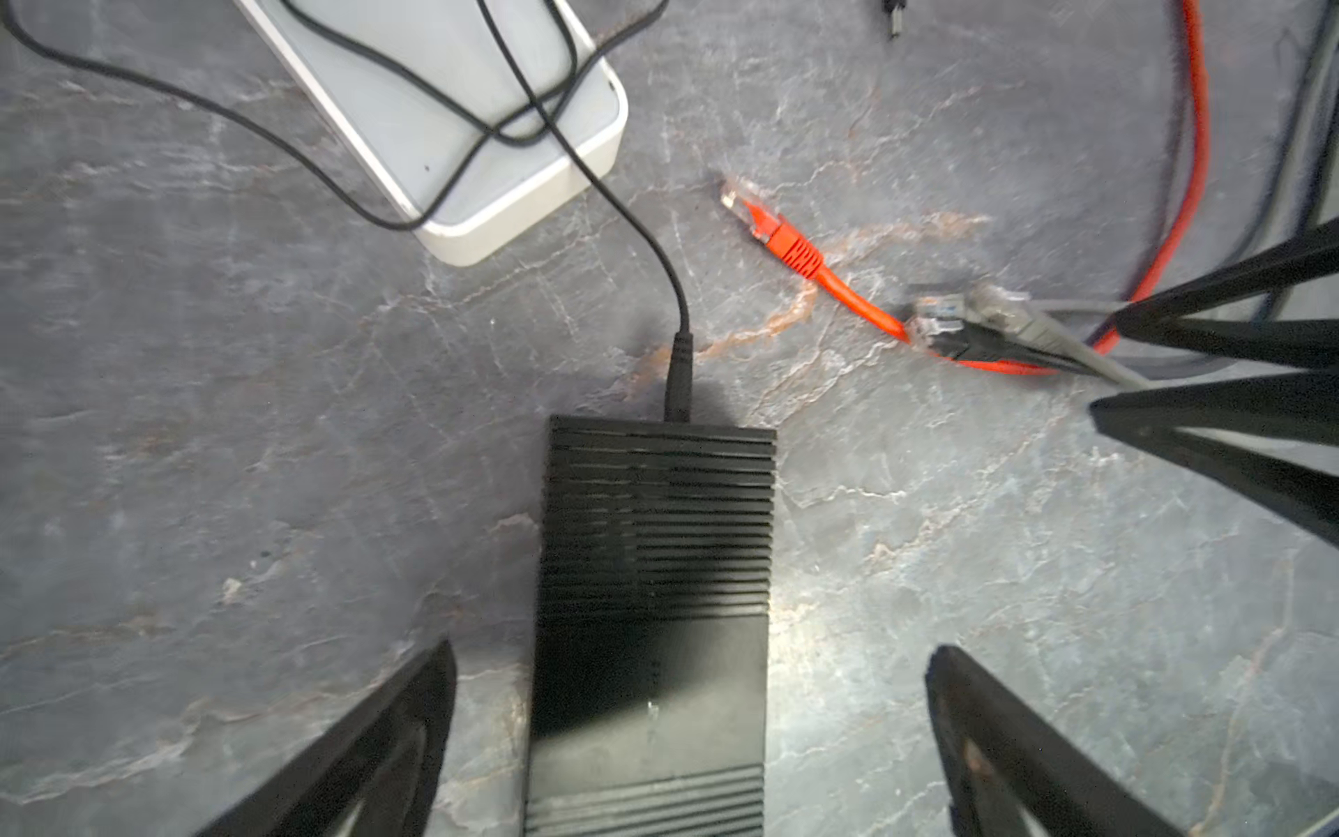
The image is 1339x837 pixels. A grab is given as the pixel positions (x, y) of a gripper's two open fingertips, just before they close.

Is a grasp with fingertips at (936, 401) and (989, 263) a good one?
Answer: Yes

